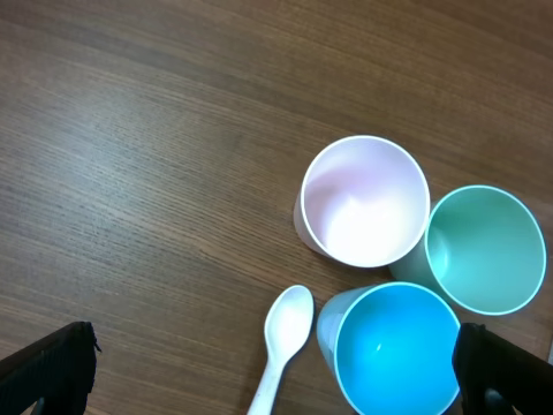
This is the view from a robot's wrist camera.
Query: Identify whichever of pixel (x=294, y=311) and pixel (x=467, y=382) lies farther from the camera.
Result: Pixel (x=294, y=311)
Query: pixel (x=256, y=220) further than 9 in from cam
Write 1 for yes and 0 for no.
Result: 1
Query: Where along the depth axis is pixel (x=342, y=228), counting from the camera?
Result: 11 in
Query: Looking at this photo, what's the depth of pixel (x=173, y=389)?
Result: 10 in
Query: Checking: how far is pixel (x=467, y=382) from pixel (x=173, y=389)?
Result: 9 in
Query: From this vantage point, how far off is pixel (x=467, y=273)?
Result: 11 in
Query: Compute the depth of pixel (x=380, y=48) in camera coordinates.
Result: 13 in
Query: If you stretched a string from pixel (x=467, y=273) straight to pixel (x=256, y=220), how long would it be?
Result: 6 in
